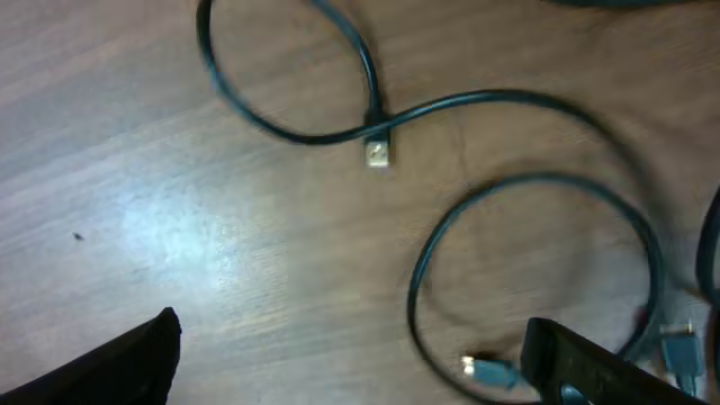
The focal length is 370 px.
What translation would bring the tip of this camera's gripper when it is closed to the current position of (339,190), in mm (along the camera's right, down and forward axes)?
(-10, -41, 127)

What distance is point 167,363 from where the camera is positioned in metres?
0.09

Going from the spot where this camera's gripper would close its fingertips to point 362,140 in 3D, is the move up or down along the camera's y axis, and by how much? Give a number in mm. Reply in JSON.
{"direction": "up", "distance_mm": 72}

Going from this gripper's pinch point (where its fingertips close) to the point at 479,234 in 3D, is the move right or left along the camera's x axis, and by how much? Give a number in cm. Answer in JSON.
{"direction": "right", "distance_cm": 7.1}

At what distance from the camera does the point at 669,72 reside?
191mm

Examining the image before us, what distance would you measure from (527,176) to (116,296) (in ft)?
0.91

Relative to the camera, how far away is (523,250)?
20.4cm

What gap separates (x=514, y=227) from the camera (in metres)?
0.20

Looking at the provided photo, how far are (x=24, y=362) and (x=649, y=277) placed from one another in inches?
16.21

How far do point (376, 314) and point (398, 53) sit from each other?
15.6 centimetres

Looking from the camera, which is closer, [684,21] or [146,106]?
[684,21]

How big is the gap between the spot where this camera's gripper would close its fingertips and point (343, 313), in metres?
0.13

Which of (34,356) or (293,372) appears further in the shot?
(34,356)

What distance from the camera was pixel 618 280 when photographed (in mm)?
196

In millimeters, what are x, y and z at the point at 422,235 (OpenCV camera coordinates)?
(39, 20, 214)

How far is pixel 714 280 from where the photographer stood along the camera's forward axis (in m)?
0.19

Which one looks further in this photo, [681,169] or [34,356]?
[34,356]

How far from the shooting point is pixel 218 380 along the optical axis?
0.24 meters

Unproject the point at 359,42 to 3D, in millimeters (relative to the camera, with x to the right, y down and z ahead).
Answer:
(2, -96, 220)

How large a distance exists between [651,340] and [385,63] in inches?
8.36

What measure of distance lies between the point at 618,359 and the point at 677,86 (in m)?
0.19

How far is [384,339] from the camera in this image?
21.8 centimetres

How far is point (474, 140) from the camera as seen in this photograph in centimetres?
20.8

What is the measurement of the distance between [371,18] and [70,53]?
0.21 metres

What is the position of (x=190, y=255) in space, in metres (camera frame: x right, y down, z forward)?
(-0.109, 0.036, 0.240)
